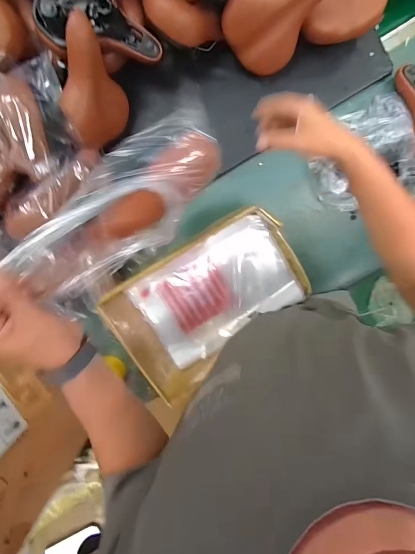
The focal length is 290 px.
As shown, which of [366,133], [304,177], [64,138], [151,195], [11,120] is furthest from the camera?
[304,177]

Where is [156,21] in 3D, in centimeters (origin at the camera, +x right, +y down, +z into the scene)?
(-10.5, -52.5, 54.8)

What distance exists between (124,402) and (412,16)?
1066 millimetres

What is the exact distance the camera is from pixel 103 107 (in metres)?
0.589

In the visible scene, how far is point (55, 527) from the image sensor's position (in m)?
0.874

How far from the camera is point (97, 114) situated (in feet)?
1.922

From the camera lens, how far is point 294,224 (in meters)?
0.806

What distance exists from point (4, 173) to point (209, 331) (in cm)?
61.3

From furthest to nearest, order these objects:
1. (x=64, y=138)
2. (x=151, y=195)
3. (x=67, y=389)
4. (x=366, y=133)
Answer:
(x=366, y=133) > (x=64, y=138) > (x=67, y=389) > (x=151, y=195)

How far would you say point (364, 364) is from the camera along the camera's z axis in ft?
0.831

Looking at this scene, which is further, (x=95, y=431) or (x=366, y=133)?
(x=366, y=133)

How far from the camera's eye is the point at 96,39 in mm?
524

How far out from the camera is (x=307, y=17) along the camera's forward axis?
56.4 cm

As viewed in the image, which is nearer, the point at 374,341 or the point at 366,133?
the point at 374,341

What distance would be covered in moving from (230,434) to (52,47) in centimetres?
75.9

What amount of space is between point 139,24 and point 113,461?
814 mm

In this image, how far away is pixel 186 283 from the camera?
781mm

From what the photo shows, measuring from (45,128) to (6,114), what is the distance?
6.2 cm

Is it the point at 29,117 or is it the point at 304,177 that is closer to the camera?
the point at 29,117

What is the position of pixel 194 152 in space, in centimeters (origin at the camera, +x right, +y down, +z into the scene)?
(-1.9, -18.6, 40.8)

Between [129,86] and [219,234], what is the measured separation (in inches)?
16.63

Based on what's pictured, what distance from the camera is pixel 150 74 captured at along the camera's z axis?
26.09 inches

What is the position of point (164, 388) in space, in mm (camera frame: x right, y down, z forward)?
(-97, 249, 677)
